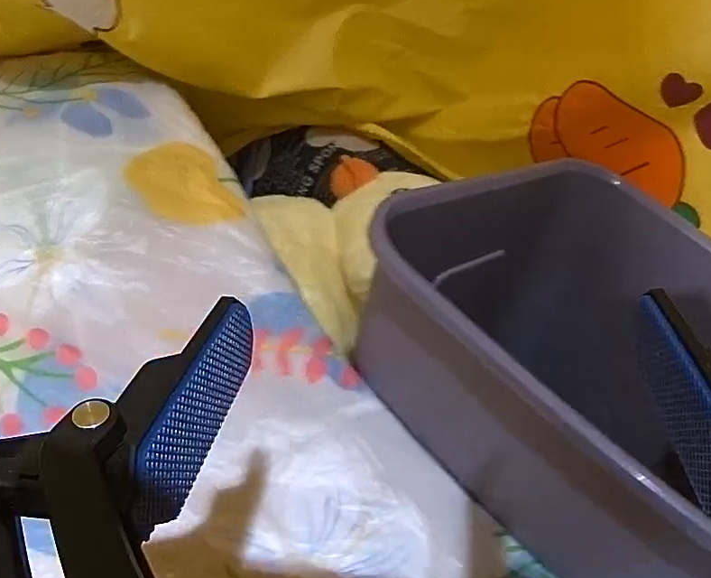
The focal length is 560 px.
Operator: Give me the depth of the floral sheet @ 25,235. Answer in centimeters. Leave out the unit.
Robot: 25.9
Operator: Looking at this photo, is the surface at 130,153 farther from the camera than the surface at 490,574? Answer yes or no.
Robot: yes
Operator: Camera distance of the surface at 700,238? Answer in centimeters. Leave out the unit.
Robot: 31.8
Operator: From the camera, how far is the surface at 626,407? Answer in centimeters. Leave out the unit.
Robot: 38.9
Operator: How far into the scene is the surface at 14,89, counting from the camera? Answer in centimeters. Leave out the unit.
Robot: 31.2
Operator: How far is the surface at 321,117 from where the picture was taken? Answer in centimeters. Leave out the unit.
Robot: 51.0
